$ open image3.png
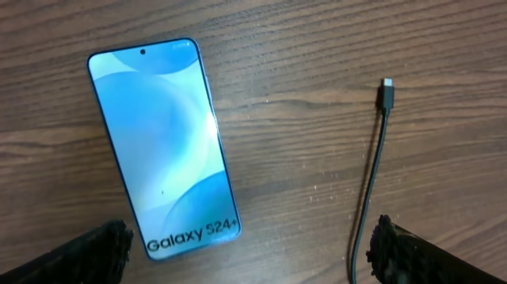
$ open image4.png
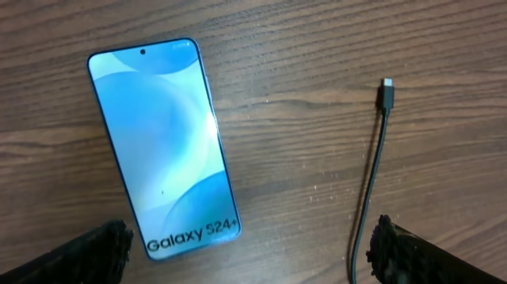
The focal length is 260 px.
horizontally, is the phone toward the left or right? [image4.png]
left
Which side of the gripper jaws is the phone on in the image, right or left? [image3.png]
left
